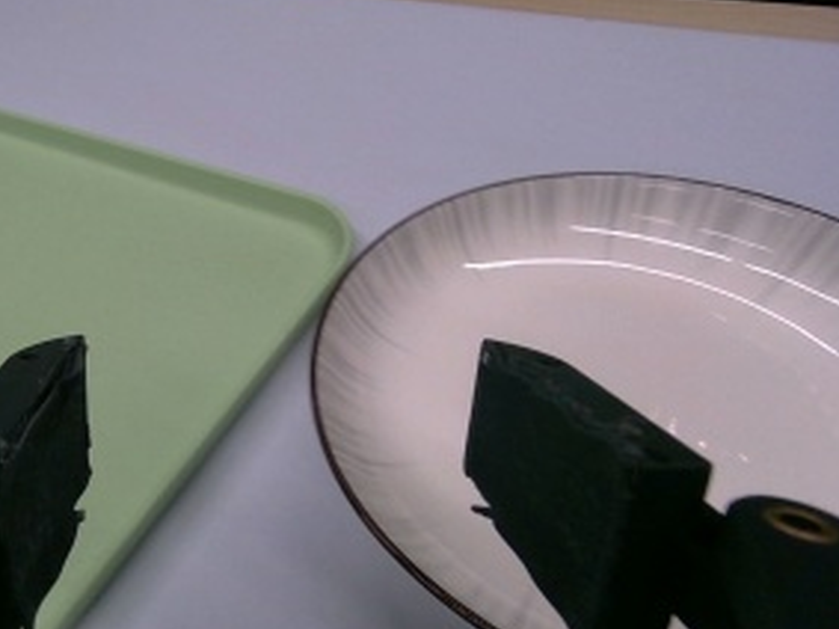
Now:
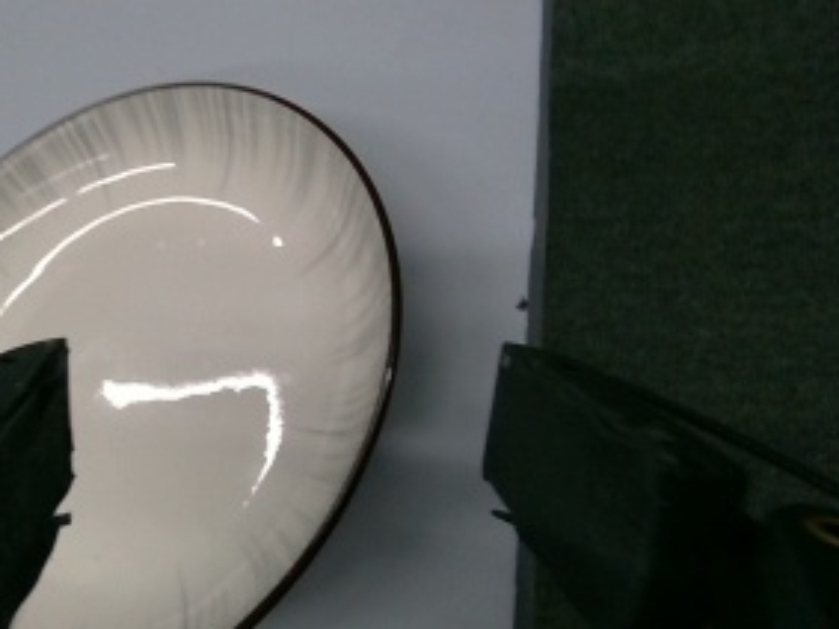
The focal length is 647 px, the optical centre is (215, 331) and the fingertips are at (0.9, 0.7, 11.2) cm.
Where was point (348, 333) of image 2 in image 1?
out of view
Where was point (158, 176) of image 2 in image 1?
[679, 254]
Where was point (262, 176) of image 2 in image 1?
[828, 305]
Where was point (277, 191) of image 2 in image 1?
out of view
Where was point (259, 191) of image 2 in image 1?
[822, 317]
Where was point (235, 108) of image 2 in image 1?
[831, 239]
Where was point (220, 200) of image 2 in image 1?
[763, 306]
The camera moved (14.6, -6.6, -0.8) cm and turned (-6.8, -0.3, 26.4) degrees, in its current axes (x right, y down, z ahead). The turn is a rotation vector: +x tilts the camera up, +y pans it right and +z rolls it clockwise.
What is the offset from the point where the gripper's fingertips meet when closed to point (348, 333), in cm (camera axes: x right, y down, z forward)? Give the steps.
Match in image 1: out of view, so can't triangulate
Estimated depth ≈ 16.1 cm
Right of the camera = (x - centre x) × depth / focal length = (348 - 215) × 16.1 / 647 = 3.3 cm
Down from the camera = (y - centre y) × depth / focal length = (333 - 331) × 16.1 / 647 = 0.0 cm
Offset = (right, down, depth) - fingertips = (3.3, 0.0, 16.1) - (0.9, 0.7, 11.2) = (2.4, -0.7, 4.9) cm
Between the fingers? no
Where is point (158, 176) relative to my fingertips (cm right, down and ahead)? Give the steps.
Match in image 1: (679, 254)
Lens distortion: small
Corrected for the turn = (679, 254) rotated by (6.8, 0.3, -26.4) degrees = (599, -34)
Parallax in x = 599 - 158 = 441 px
Pixels from centre = 599 - 215 = 384 px
Depth = (focal length × move right - pixels from centre × move ahead) / parallax = (647 × 14.6 - 384 × (-0.8)) / 441 = (9446.2 - (-307.2)) / 441 = 9753.4 / 441 = 22.1 cm
Right of the camera = (x - centre x) × depth / focal length = (158 - 215) × 22.1 / 647 = -1.9 cm
Down from the camera = (y - centre y) × depth / focal length = (176 - 331) × 22.1 / 647 = -5.3 cm
Offset = (right, down, depth) - fingertips = (-1.9, -5.3, 22.1) - (0.9, 0.7, 11.2) = (-2.8, -6.0, 10.9) cm
Between the fingers? no
